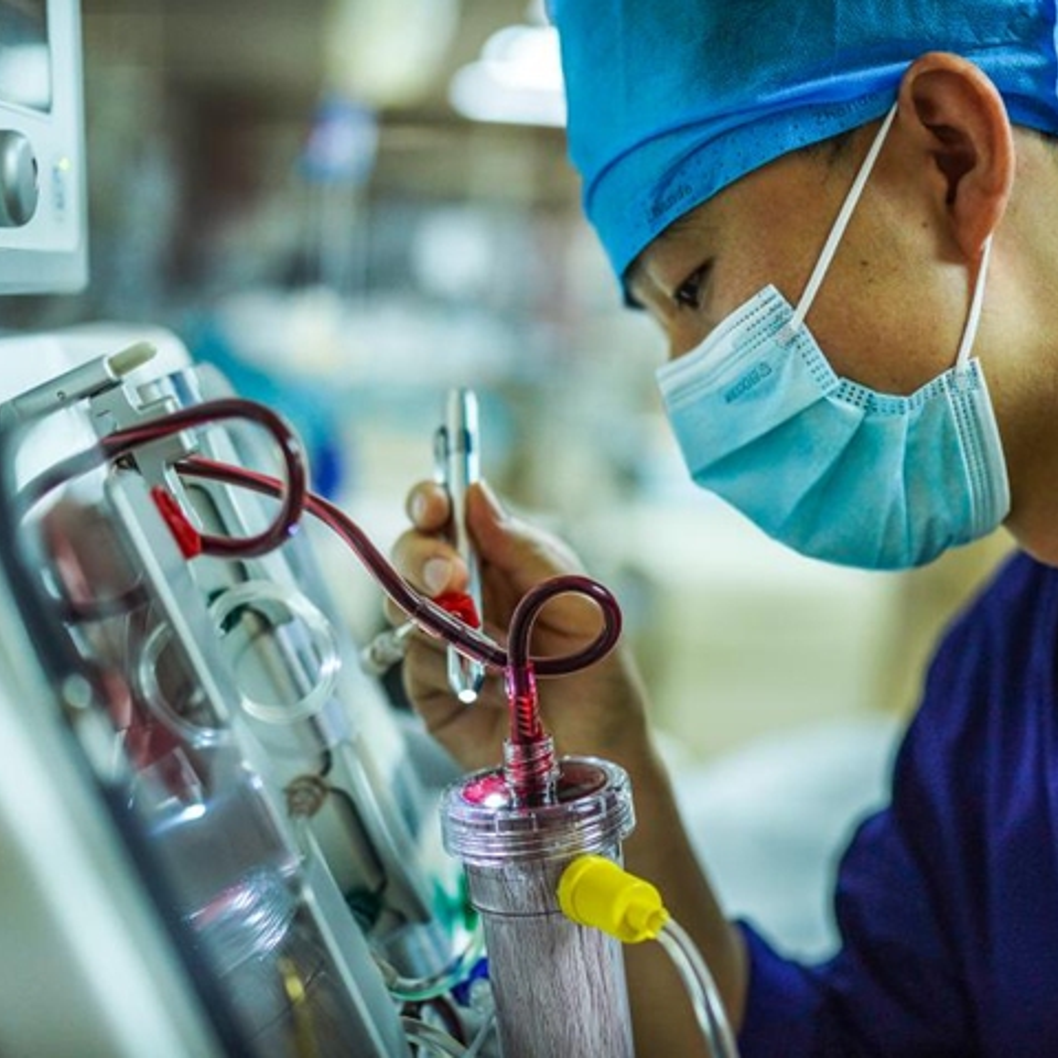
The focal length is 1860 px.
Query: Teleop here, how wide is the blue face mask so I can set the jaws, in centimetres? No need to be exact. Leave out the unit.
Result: 15
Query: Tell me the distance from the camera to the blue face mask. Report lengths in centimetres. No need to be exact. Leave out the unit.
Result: 60
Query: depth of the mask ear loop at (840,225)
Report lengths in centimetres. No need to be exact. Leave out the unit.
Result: 58
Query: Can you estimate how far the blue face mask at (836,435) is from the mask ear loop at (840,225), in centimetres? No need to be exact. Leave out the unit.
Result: 7
